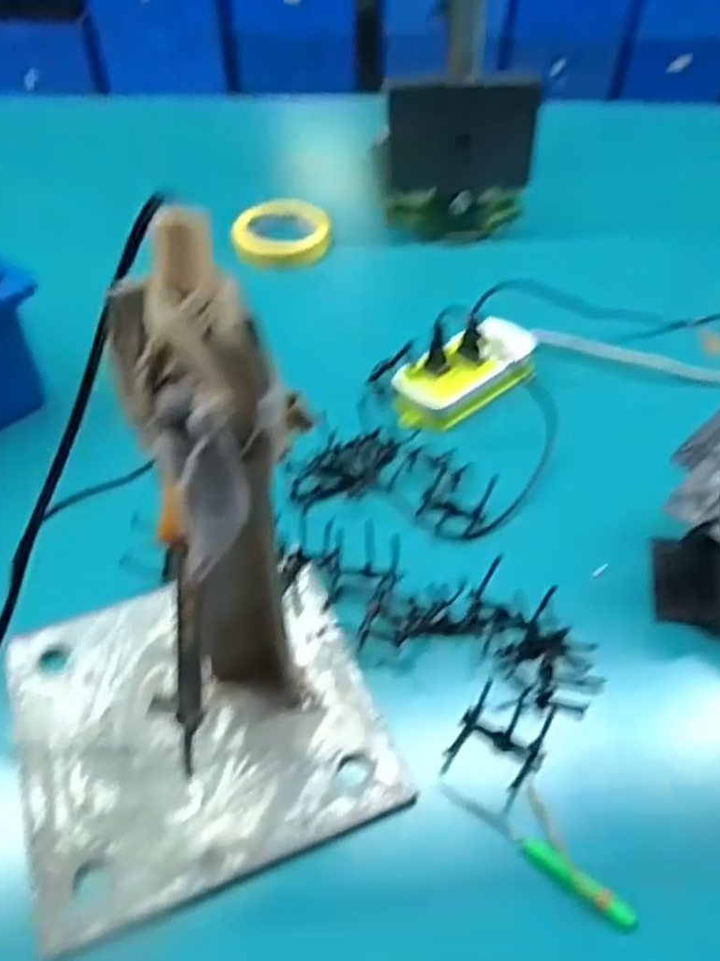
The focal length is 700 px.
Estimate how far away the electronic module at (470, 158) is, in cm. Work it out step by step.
Edge pixels: (459, 81), (460, 239)
True size across the view ≈ 17.0 cm
Size in pixels = √((460 − 459)² + (239 − 81)²) = 158 px
Depth = focal length × true size / size in pixels = 700 × 17.0 / 158 = 75.3 cm
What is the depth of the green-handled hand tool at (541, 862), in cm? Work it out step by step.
Edge pixels: (442, 783), (629, 930)
True size across the view ≈ 12.7 cm
Size in pixels = √((629 − 442)² + (930 − 783)²) = 238 px
Depth = focal length × true size / size in pixels = 700 × 12.7 / 238 = 37.4 cm
